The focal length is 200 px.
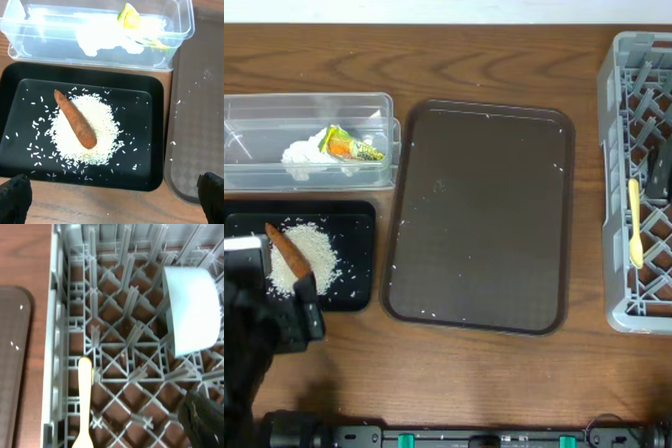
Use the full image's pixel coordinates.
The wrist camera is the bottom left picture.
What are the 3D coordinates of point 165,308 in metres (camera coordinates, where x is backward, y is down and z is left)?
(-0.322, -0.041, -0.078)

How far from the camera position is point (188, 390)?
0.32 m

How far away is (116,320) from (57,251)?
0.467 feet

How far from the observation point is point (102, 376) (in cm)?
30.6

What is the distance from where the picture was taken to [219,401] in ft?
1.04

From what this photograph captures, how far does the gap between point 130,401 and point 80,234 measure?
29.8 centimetres

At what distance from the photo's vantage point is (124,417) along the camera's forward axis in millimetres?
302

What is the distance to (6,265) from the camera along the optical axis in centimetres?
37.5

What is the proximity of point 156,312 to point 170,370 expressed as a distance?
0.09m

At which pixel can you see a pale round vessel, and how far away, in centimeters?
(191, 308), 23.2 centimeters

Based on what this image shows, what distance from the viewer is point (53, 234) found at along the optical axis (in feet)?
0.92

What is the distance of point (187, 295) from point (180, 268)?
38 mm

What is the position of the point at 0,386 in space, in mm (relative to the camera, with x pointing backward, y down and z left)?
(-300, 82, 179)

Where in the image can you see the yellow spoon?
[85,392]

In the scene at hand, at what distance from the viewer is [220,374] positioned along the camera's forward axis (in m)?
0.28

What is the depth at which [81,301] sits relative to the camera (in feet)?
1.12

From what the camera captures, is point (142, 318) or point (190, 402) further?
point (142, 318)

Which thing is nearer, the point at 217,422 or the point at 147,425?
the point at 217,422

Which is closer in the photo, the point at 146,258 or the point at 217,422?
the point at 217,422
